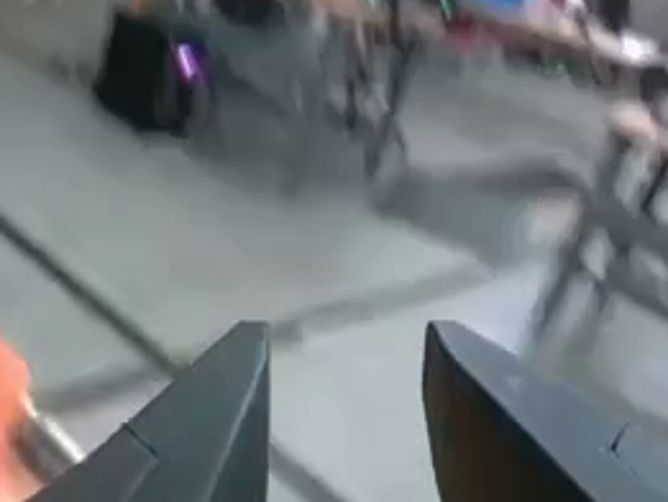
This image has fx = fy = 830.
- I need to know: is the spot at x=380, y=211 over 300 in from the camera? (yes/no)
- No.
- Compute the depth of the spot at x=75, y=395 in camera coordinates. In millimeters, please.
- 1893 mm or so.
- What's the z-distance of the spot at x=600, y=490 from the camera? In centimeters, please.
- Close to 6.7 cm.
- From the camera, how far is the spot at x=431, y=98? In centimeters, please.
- Depth: 562.3 cm.
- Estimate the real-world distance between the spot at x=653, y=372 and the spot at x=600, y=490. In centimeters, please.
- Roughly 306.8 cm in a straight line.
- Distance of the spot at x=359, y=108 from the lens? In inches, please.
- The spot at x=359, y=108 sits about 151.1 in away.
